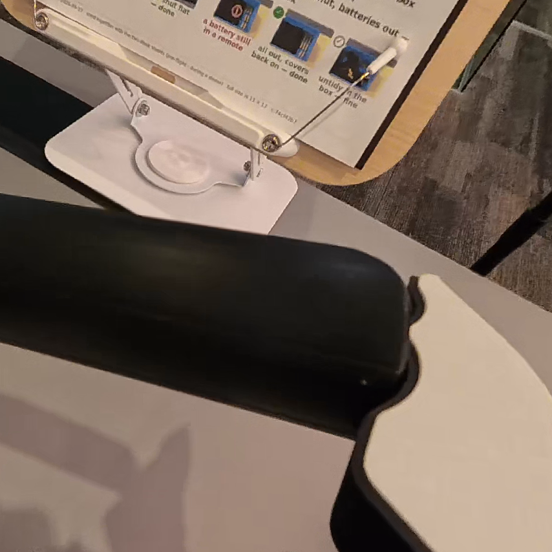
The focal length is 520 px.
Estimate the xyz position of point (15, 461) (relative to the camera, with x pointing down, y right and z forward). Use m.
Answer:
(0.116, -0.161, 0.291)

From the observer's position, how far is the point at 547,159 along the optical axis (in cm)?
250.6

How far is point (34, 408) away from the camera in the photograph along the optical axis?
1.036ft

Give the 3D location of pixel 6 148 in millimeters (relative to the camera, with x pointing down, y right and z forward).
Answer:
(-119, -254, 450)

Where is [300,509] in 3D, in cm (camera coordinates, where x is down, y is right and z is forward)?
(15.4, 1.2, 34.9)

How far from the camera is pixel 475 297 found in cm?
55.2

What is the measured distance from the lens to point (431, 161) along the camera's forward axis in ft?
7.22

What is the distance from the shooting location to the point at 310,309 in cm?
9.8

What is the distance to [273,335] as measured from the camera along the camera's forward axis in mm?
97

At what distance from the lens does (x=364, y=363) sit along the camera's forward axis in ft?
0.32

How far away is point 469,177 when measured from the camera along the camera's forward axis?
7.227 ft

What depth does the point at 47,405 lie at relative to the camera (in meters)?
0.32
